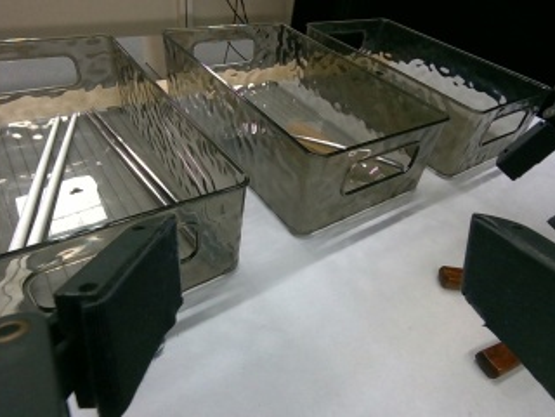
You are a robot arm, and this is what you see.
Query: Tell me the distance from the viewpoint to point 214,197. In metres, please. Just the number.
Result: 0.204
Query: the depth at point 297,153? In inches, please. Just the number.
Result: 10.0
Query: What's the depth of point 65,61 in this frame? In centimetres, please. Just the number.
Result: 37.5
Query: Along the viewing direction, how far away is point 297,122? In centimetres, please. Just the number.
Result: 43.1
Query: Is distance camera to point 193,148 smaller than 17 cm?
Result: No.
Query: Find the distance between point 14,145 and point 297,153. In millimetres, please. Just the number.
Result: 259
